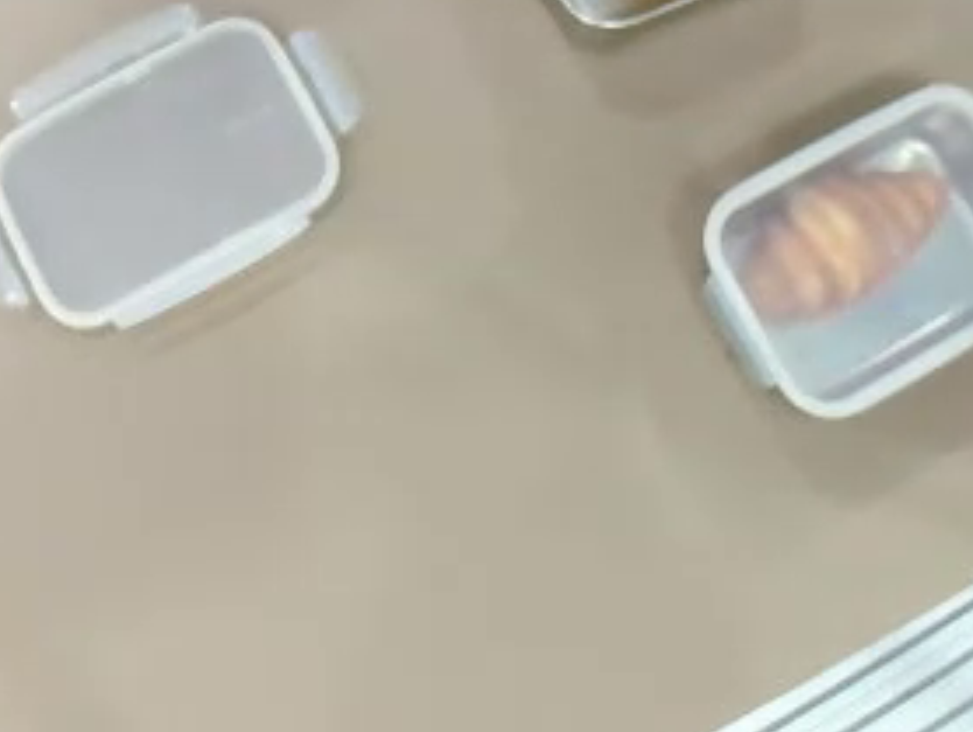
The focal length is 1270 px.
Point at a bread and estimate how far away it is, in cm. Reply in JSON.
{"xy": [841, 232], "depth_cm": 66.2}
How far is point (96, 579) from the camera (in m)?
0.680
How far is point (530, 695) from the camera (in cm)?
68.3
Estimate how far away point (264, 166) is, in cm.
69.3
